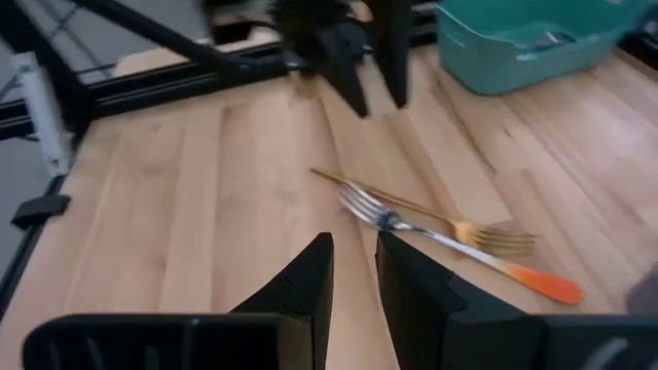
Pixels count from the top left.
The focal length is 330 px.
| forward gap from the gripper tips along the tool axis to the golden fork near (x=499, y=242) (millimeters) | 150 |
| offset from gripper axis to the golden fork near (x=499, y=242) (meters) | 0.134 to the right / 0.086 down |
